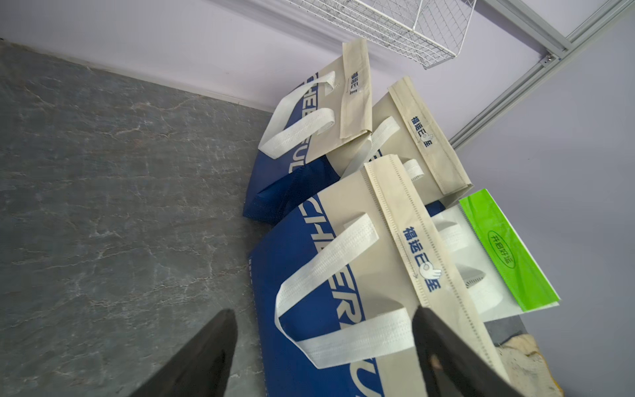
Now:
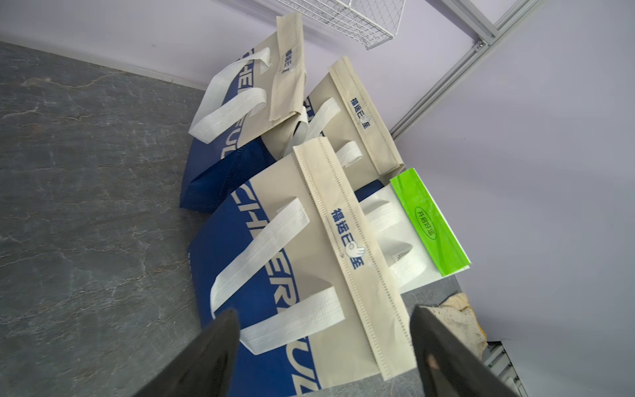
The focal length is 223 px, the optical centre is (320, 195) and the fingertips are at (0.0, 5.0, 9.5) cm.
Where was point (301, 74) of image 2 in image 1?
[369, 95]
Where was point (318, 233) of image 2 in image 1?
[388, 250]
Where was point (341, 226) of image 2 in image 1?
[413, 245]
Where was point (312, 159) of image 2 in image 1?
[383, 177]
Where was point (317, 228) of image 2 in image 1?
[386, 245]
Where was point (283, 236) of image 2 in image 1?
[351, 250]
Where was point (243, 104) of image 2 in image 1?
[313, 123]
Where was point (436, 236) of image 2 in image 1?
[514, 264]
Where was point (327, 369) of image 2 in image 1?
[397, 395]
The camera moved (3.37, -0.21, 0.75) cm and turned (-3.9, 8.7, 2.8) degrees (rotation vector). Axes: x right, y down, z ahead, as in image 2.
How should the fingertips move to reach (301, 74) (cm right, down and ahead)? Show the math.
Same point in image 1: (369, 95)
Lens distortion: small
Corrected for the turn = (369, 95) rotated by (3.9, -8.7, -2.8) degrees = (330, 77)
Shift in x = 330 - 301 = 29 px
Pixels from centre = 330 - 320 = 10 px
Depth = (focal length * move right - pixels from centre * move ahead) / shift = (223 * 3.37 - 10 * 0.75) / 29 = (751.51 - 7.5) / 29 = 744.01 / 29 = 25.7 cm
Right of the camera ~ -2.1 cm
Down from the camera ~ -13.0 cm
Offset = (right, down, depth) - fingertips = (-2.1, -13.0, 25.7) - (0.0, 5.0, 9.5) = (-2.1, -18.0, 16.2) cm
Would closing now pinch that exact spot? no
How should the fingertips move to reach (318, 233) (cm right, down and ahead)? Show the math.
Same point in image 1: (388, 250)
Lens distortion: small
Corrected for the turn = (388, 250) rotated by (3.9, -8.7, -2.8) degrees = (354, 230)
Shift in x = 354 - 318 = 36 px
Pixels from centre = 354 - 320 = 34 px
Depth = (focal length * move right - pixels from centre * move ahead) / shift = (223 * 3.37 - 34 * 0.75) / 36 = (751.51 - 25.5) / 36 = 726.01 / 36 = 20.2 cm
Right of the camera ~ -0.1 cm
Down from the camera ~ 3.2 cm
Offset = (right, down, depth) - fingertips = (-0.1, 3.2, 20.2) - (0.0, 5.0, 9.5) = (-0.1, -1.8, 10.7) cm
Would closing now pinch that exact spot? no
